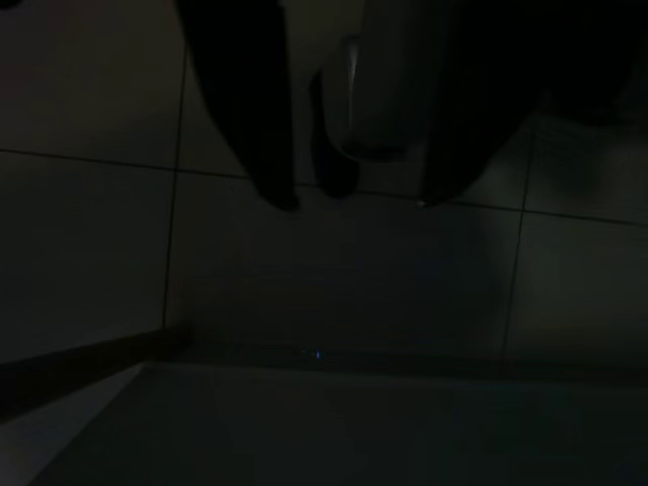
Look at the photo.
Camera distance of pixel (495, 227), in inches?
26.7 in
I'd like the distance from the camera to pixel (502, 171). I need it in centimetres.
66.4 cm
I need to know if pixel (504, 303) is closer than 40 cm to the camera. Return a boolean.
false
